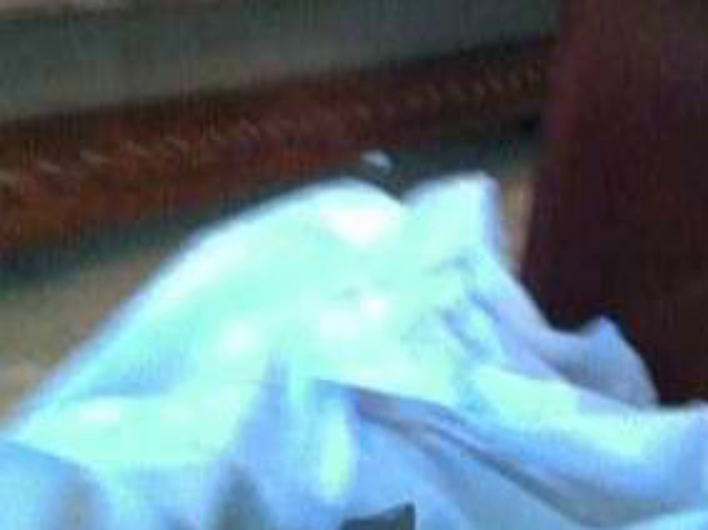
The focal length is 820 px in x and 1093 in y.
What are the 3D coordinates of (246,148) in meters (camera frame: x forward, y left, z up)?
(0.886, 0.105, 0.090)

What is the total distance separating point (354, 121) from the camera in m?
0.979

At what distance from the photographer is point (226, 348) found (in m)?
0.332

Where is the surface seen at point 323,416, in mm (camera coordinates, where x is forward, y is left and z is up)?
(344, 11, -46)

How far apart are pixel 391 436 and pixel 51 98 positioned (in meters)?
0.527

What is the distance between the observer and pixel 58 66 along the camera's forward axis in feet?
2.491

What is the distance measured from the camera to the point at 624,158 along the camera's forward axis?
702mm

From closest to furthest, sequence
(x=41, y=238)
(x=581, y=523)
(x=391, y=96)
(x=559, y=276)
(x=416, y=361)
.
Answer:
1. (x=581, y=523)
2. (x=416, y=361)
3. (x=559, y=276)
4. (x=41, y=238)
5. (x=391, y=96)

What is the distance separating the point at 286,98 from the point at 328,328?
0.583m

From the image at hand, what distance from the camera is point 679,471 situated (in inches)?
11.96

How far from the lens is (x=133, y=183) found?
0.820m

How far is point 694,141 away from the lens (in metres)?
0.770

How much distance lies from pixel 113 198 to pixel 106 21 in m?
0.122

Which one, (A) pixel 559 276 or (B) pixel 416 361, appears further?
(A) pixel 559 276

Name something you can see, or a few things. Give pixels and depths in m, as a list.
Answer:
- bag (318,413): 0.344 m

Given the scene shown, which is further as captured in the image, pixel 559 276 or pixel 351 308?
pixel 559 276

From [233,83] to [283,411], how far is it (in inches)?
22.51

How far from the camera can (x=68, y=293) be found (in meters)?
0.872
